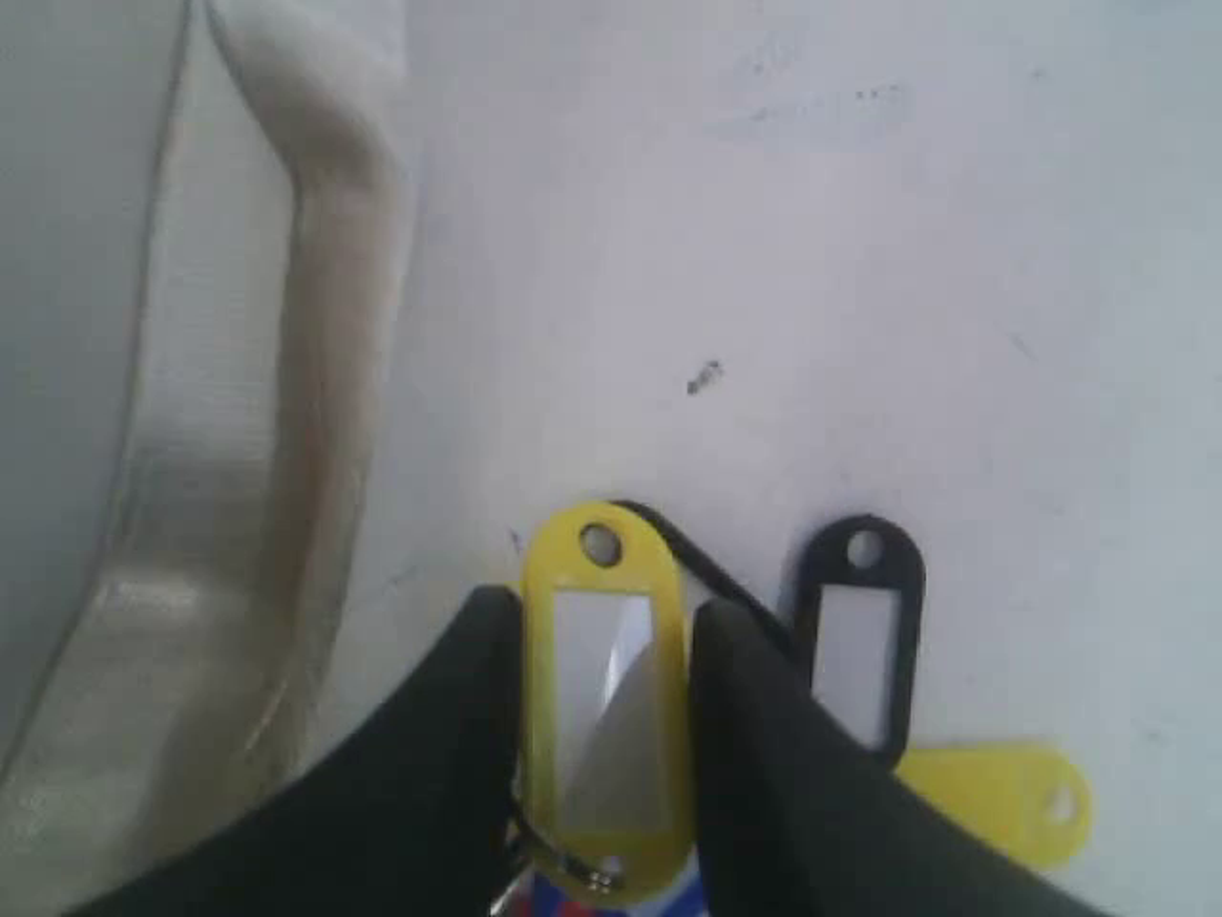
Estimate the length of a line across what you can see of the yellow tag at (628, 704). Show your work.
Actual size ≈ 1.8 cm
Edge pixels: (526, 704), (684, 704)
Apparent size = 684 − 526 = 158 px
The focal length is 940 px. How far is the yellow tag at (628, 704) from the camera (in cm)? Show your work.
Depth = focal length × actual size / apparent size = 940 × 1.8 / 158 = 10.7 cm
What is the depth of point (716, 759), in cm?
9.8
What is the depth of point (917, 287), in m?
0.164
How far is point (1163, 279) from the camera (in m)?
0.170
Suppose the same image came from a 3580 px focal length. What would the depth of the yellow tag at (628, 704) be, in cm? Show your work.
Depth = focal length × actual size / apparent size = 3580 × 1.8 / 158 = 40.8 cm
